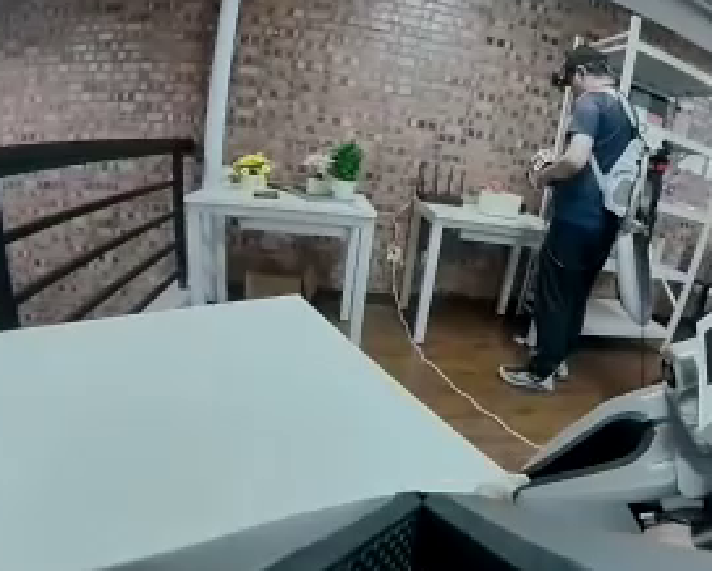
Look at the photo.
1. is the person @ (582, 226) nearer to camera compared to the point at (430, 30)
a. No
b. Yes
b
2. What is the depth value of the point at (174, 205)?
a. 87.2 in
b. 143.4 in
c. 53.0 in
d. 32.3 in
a
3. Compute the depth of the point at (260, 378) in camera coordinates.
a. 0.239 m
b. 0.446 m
b
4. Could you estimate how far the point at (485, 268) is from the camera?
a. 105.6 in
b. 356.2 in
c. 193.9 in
a
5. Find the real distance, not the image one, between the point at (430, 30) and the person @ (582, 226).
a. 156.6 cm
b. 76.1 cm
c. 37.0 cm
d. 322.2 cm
a
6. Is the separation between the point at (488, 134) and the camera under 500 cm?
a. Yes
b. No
a
